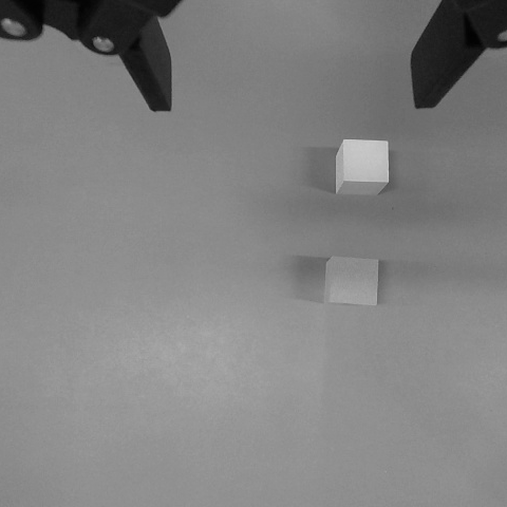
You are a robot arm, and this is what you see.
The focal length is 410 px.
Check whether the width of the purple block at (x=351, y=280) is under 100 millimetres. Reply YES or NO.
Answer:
YES
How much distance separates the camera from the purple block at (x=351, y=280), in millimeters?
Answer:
The distance between the lens and the purple block at (x=351, y=280) is 526 millimetres.
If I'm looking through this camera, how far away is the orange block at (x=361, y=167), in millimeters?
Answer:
The orange block at (x=361, y=167) is at a depth of 557 millimetres.
